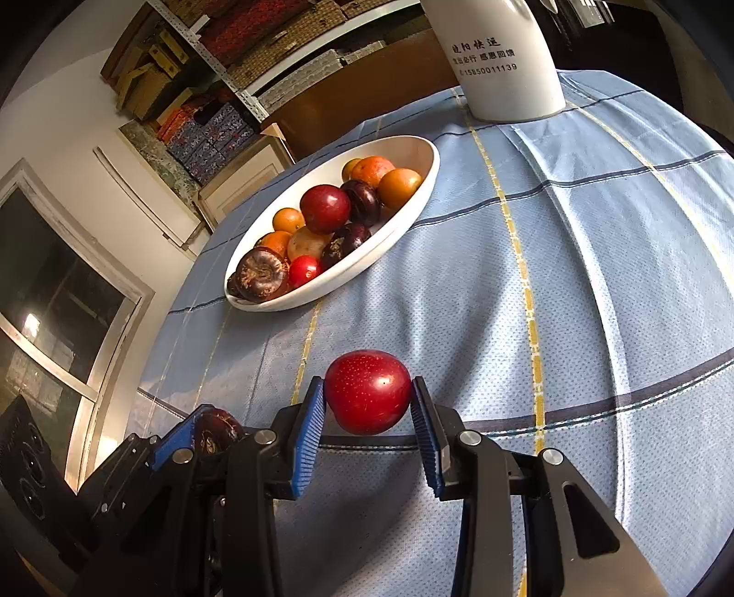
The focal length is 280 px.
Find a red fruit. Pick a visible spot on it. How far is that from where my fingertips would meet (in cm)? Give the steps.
Where the fingertips would meet: pixel (371, 391), depth ≈ 12.9 cm
Red fruit: pixel (368, 391), depth ≈ 10.8 cm
Ahead = object depth − fingertip depth = 10.8 − 12.9 = -2.1 cm
Right of the fingertips ≈ -0.1 cm
Down from the fingertips ≈ -0.6 cm
Straight-line distance = √(ahead² + right² + down²) = √((-2.1)² + (-0.1)² + (-0.6)²) = 2.2 cm
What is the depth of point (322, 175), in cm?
35.3
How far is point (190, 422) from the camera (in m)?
0.138
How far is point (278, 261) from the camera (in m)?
0.205
